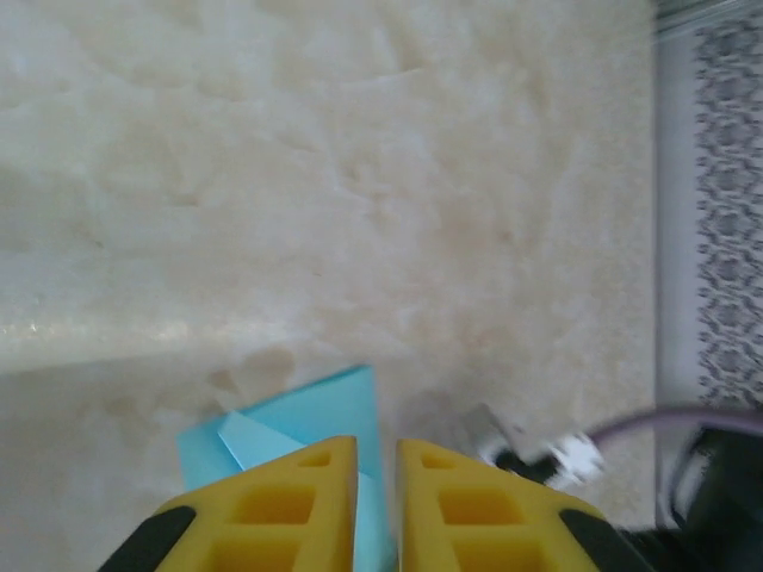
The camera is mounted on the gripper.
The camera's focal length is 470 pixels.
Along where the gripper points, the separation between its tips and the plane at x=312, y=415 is 9.8 cm.
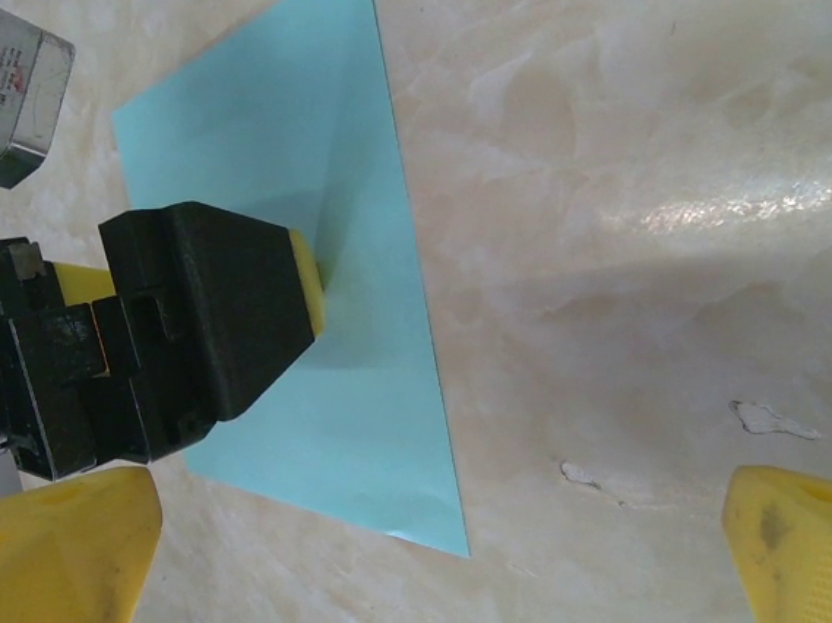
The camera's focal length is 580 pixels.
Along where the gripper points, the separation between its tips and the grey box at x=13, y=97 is 10.2 cm.
